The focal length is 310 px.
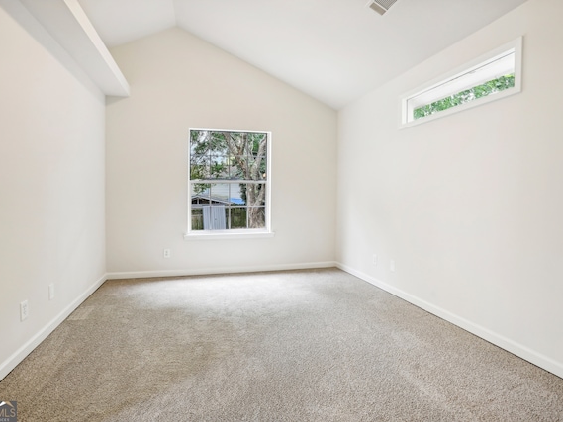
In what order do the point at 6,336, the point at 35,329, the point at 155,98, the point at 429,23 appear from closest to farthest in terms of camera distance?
1. the point at 6,336
2. the point at 35,329
3. the point at 429,23
4. the point at 155,98

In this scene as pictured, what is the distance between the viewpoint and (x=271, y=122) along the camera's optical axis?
4.61 m

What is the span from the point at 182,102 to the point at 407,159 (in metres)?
2.98

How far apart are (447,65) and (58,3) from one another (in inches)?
123

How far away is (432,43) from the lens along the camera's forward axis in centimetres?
288

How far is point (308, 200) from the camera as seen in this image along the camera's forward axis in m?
4.81

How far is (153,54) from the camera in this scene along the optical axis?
4.11 m

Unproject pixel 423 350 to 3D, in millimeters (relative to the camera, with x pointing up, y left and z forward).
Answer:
(-1002, -1020, 2284)

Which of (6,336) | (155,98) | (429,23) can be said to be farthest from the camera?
(155,98)

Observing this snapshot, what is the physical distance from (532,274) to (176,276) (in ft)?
12.5

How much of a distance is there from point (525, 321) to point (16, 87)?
3.79m

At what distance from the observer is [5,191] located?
1890 mm

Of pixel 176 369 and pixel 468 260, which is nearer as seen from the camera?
pixel 176 369

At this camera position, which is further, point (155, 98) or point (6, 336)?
point (155, 98)

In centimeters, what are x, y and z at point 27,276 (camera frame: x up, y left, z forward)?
(-46, 179, 213)

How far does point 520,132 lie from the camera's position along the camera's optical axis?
2262 millimetres

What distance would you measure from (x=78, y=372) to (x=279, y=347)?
4.27ft

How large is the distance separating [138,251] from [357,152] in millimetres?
3290

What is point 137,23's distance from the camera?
3651 mm

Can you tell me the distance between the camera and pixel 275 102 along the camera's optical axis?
4617mm

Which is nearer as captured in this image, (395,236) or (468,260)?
(468,260)

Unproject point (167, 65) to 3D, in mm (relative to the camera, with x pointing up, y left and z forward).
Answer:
(1965, 1541, 4168)

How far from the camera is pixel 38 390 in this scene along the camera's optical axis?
1.70m
